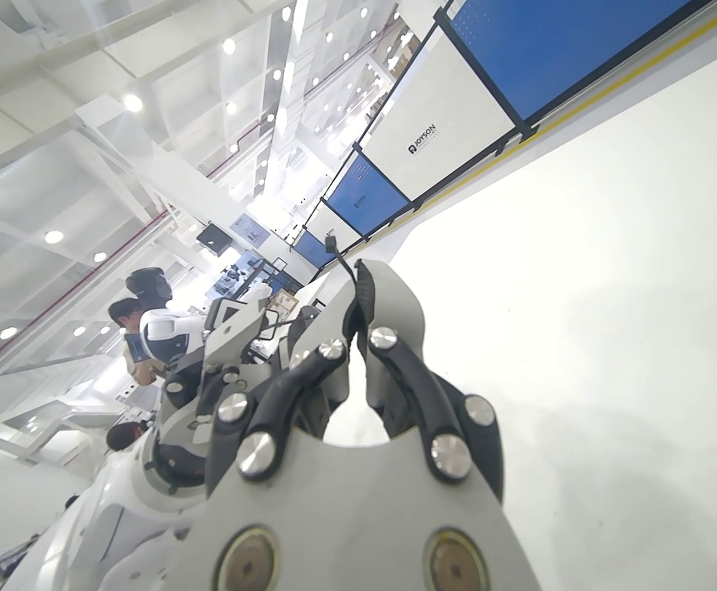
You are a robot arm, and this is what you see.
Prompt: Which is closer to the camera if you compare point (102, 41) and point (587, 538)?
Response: point (587, 538)

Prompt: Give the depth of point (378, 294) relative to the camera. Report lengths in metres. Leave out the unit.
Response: 0.11

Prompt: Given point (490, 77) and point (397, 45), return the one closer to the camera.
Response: point (490, 77)

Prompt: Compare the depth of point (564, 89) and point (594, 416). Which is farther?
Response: point (564, 89)

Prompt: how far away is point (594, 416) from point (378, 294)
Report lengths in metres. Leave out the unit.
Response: 0.16

